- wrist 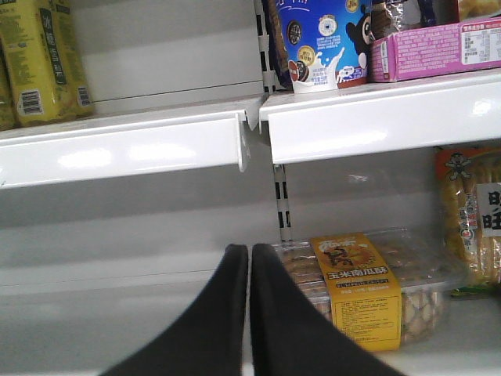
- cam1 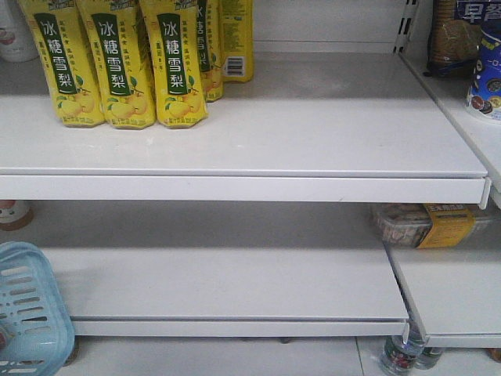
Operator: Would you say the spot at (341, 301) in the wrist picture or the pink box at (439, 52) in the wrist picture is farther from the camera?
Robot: the spot at (341, 301) in the wrist picture
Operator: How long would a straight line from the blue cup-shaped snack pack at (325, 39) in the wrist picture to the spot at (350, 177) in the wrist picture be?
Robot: approximately 29.5 centimetres
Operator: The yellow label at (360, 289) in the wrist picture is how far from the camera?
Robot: approximately 39.7 centimetres
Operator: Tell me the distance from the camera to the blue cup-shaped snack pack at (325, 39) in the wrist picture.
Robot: approximately 31.7 centimetres
